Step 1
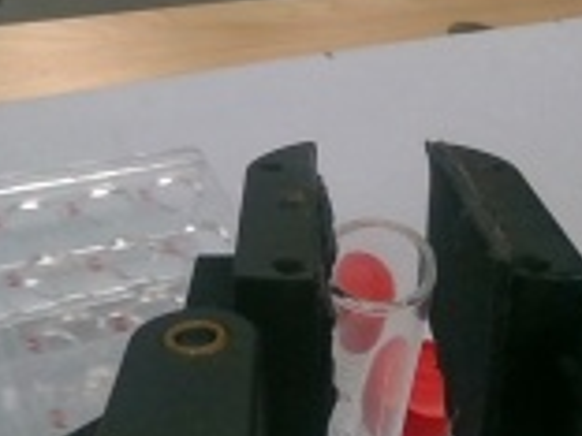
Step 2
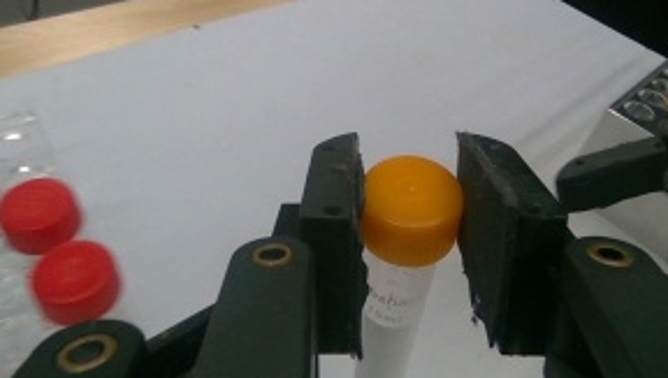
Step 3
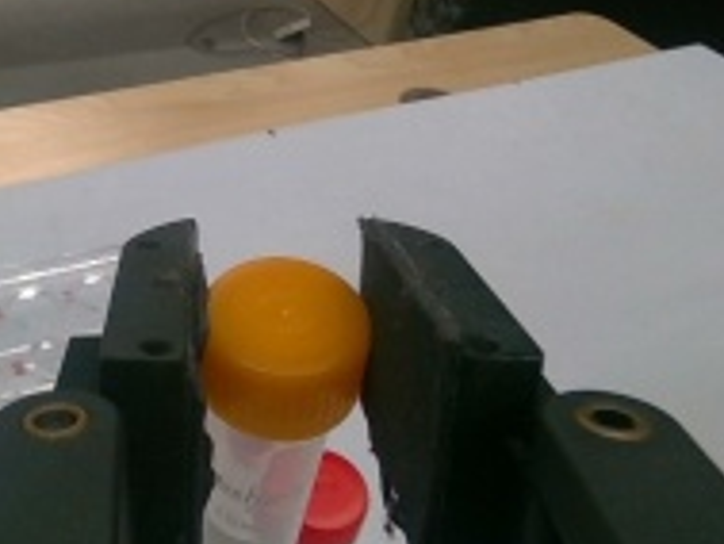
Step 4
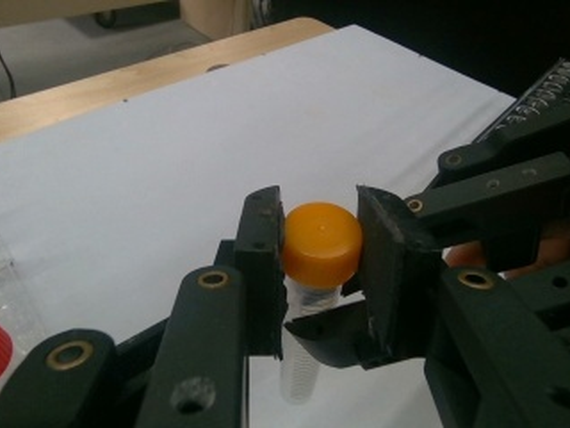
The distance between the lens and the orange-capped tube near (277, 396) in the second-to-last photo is 96 millimeters.
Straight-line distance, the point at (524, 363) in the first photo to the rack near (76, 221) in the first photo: 197 millimeters.
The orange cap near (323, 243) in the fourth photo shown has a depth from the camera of 94 millimeters.
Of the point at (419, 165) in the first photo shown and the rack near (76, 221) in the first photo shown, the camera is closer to the rack near (76, 221) in the first photo shown.
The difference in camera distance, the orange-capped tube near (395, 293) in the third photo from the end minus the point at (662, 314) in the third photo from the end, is 56 millimeters.
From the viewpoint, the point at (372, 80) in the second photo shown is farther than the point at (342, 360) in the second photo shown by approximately 164 millimeters.
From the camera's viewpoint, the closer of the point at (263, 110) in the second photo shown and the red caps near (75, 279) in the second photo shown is the red caps near (75, 279) in the second photo shown.
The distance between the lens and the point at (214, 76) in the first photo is 453 millimeters.
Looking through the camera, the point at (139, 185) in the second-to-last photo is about 431 millimeters away.
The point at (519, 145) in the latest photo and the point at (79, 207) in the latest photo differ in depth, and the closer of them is the point at (519, 145) in the latest photo.
